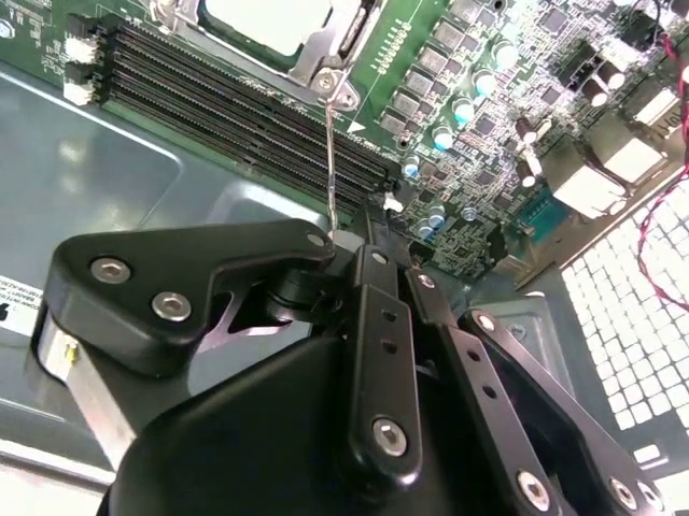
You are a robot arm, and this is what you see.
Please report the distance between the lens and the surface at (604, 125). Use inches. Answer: 6.9 inches
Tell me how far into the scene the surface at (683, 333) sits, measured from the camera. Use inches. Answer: 5.2 inches
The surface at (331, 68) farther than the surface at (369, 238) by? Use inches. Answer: 1.7 inches
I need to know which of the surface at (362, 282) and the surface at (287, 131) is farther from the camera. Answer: the surface at (287, 131)
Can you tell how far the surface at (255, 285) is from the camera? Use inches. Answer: 4.2 inches
